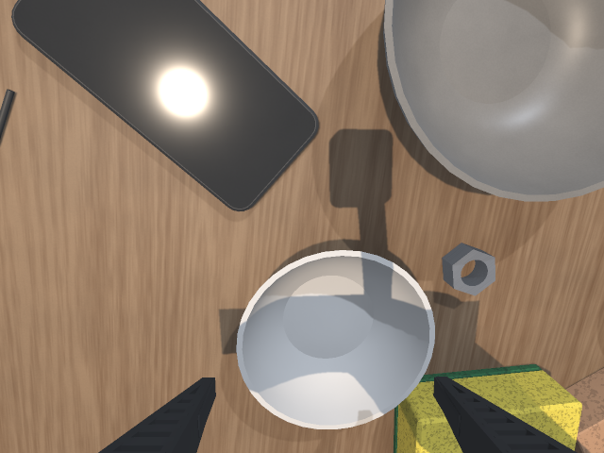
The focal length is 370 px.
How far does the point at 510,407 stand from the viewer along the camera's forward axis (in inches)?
8.45

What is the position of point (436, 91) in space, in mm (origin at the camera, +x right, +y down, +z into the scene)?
(71, -72, 196)

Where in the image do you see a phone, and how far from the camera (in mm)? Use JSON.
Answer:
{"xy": [178, 86], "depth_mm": 181}

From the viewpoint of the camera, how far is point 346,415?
21.3cm

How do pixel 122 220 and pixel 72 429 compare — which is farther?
pixel 72 429

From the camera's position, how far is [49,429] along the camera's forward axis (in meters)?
0.23

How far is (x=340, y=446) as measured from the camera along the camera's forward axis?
0.837 feet

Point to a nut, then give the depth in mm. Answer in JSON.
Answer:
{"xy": [476, 276], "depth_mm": 225}

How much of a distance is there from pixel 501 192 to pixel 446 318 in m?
0.11

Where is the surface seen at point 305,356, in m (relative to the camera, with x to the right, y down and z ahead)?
(0.002, 0.080, 0.229)

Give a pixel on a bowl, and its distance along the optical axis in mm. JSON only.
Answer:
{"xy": [335, 340], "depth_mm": 229}

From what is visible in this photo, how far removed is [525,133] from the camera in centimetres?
19.9

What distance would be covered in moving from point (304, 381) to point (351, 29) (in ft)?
0.65

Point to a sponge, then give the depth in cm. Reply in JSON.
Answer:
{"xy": [499, 388], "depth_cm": 23.0}

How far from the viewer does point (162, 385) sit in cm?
23.1

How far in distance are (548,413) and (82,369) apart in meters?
0.28

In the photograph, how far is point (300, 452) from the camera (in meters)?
0.25

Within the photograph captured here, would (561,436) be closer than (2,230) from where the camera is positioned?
No

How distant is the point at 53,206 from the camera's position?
19.8 cm

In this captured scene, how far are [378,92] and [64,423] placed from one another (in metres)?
0.27

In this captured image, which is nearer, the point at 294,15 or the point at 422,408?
the point at 294,15
